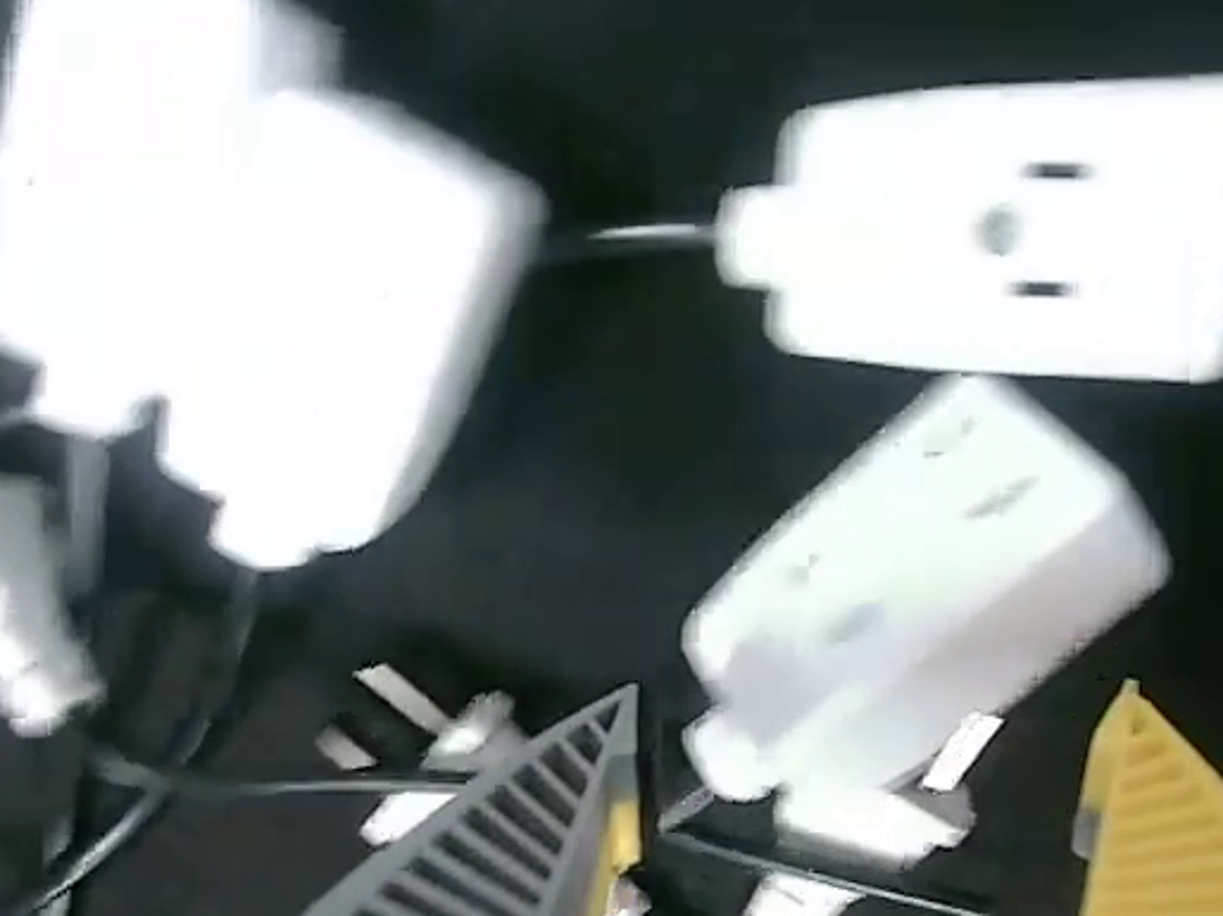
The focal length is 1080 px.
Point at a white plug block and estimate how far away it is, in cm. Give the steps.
Pixel: (1052, 227)
Endpoints: (1004, 86), (1004, 372)
Size in the image = 372 - 86 = 286 px
True size ~ 2.9 cm
Distance = focal length * true size / size in the image = 1080 * 2.9 / 286 = 11.0 cm
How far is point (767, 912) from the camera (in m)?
0.15
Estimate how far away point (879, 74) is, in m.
0.13
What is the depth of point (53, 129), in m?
0.12
